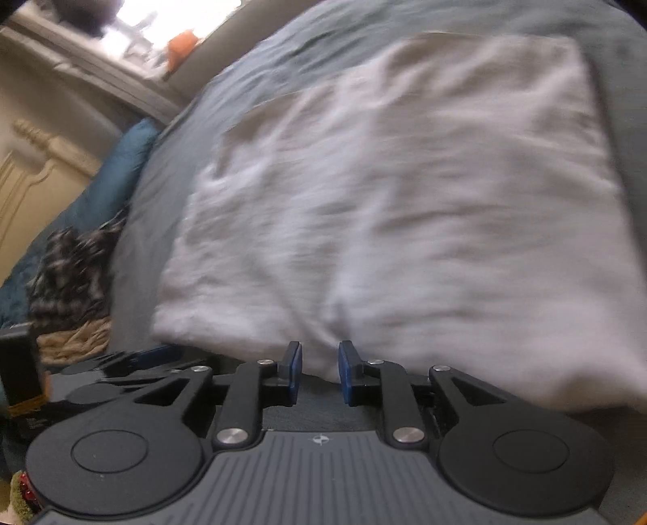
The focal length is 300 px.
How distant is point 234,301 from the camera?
24.2cm

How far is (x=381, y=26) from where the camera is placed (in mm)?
310

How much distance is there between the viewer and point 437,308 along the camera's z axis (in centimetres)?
13.9

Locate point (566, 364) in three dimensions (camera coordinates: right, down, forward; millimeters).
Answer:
(104, 38, 93)

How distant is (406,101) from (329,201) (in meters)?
0.096

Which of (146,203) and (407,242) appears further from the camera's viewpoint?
(146,203)

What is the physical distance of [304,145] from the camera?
261mm

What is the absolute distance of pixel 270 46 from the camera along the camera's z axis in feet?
1.927

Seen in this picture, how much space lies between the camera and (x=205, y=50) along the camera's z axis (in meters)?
1.205

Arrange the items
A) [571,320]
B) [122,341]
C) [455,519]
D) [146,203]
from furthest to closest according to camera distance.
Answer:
1. [146,203]
2. [122,341]
3. [571,320]
4. [455,519]

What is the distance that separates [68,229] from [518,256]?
877 millimetres

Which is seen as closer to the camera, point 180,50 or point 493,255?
point 493,255

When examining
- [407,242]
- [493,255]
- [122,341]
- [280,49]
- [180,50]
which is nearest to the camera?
[493,255]

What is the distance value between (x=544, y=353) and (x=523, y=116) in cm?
14.1

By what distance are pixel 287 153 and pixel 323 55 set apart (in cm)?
24.1

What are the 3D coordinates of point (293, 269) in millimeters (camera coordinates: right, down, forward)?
(-20, -4, 214)

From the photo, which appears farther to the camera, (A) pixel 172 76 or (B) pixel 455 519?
(A) pixel 172 76

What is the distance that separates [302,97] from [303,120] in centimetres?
4.5

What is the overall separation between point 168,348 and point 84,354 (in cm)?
37.3

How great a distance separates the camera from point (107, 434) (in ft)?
0.148

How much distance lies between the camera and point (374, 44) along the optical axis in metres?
0.298

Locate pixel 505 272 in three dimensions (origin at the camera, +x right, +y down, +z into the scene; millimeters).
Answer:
(87, -2, 125)

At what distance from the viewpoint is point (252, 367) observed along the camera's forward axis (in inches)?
3.48
